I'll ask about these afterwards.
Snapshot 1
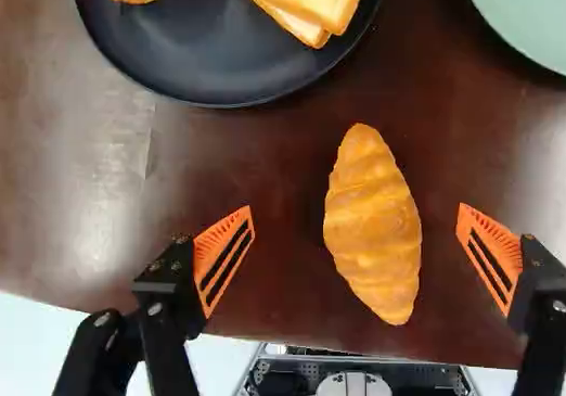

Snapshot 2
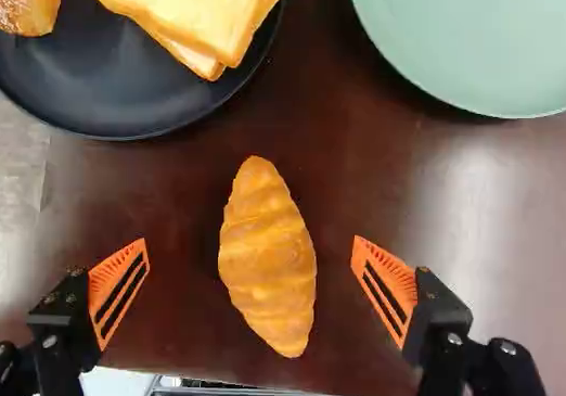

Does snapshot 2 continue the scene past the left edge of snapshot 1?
No.
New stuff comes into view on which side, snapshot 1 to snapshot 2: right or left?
Right.
